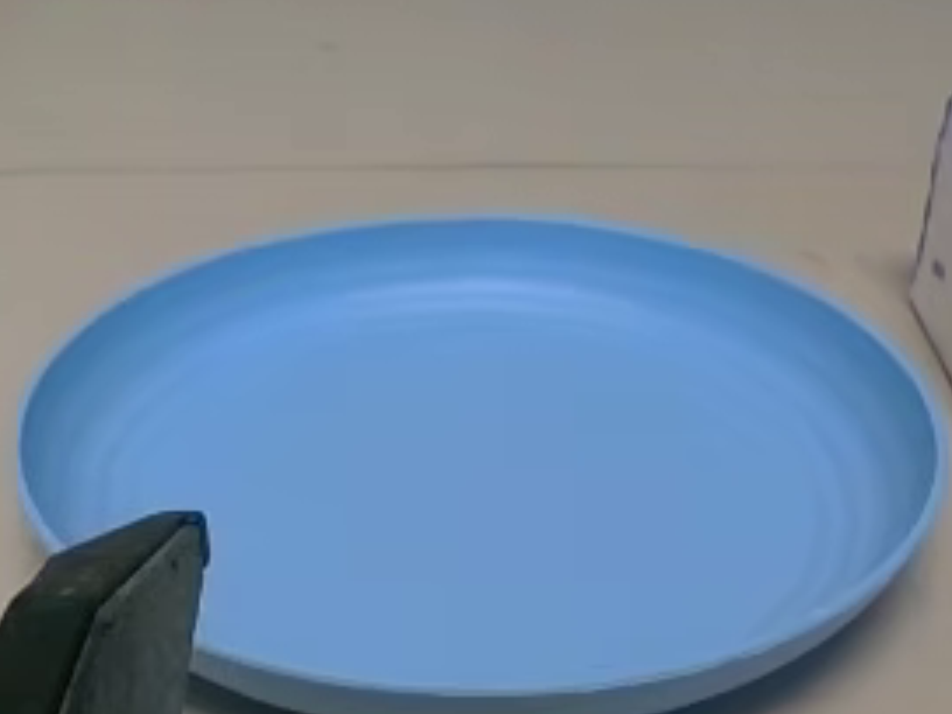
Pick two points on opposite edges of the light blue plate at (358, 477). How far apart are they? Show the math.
Physical span ≈ 17.9 cm
Edges: (22, 477), (943, 477)
Span in the image = 943 - 22 = 921 px
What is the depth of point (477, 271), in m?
0.361
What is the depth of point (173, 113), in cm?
53.4
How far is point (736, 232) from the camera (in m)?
0.419
